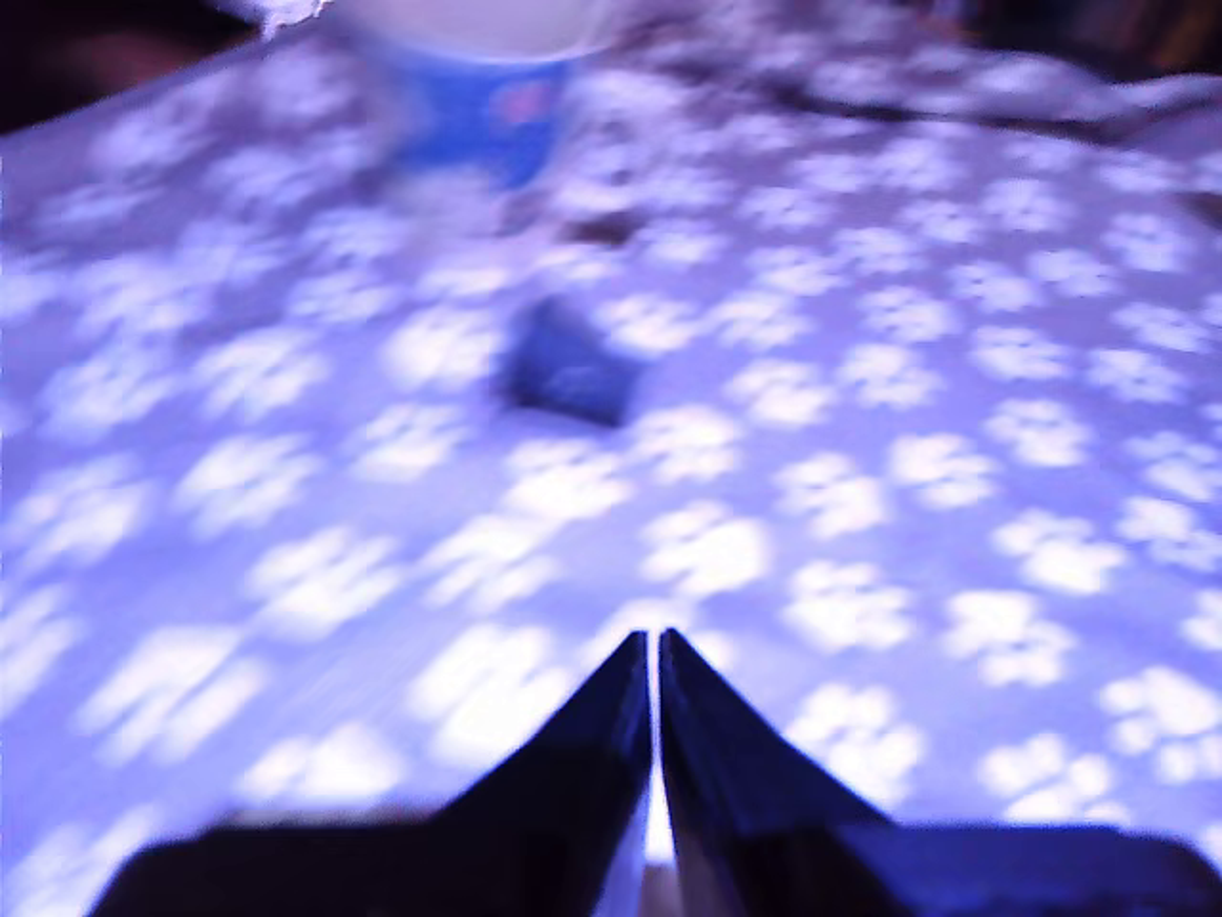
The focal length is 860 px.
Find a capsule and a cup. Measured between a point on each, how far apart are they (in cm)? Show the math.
Capsule: at (569, 365), depth ≈ 25.8 cm
Cup: at (480, 77), depth ≈ 26.1 cm
Gap in the image plane ≈ 9.1 cm
Depth gap = 26.1 - 25.8 = 0.3 cm
Straight-line distance = sqrt(gap in the image plane^2 + depth gap^2) = sqrt(9.1^2 + 0.3^2) = 9.1 cm
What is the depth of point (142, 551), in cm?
22.3
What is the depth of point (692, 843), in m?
0.091
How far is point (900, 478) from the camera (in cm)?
27.7
